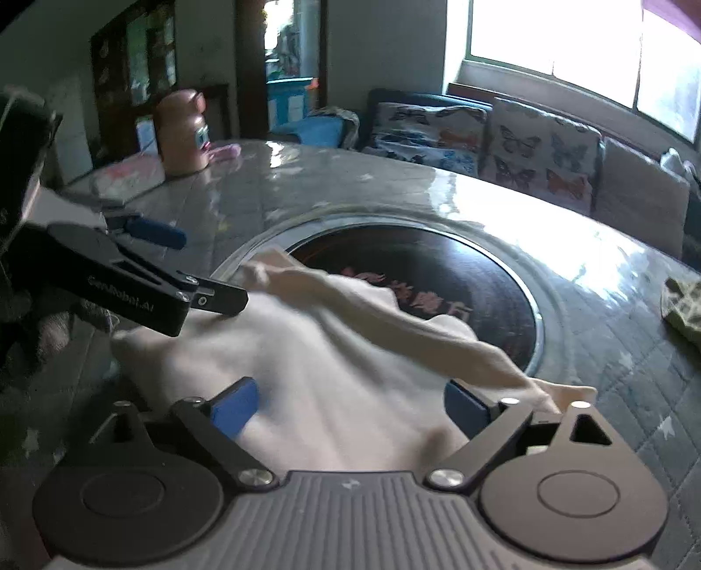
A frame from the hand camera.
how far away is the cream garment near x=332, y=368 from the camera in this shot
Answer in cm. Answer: It's 18.1 centimeters away.
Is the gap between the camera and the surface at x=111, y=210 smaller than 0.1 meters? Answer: no
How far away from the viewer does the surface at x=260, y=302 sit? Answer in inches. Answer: It's 8.8 inches away.
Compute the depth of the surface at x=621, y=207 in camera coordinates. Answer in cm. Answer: It's roughly 119.2 centimeters from the lens.
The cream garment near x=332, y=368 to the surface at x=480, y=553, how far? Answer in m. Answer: It comes to 0.149 meters.
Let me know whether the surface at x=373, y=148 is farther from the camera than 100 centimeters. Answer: yes
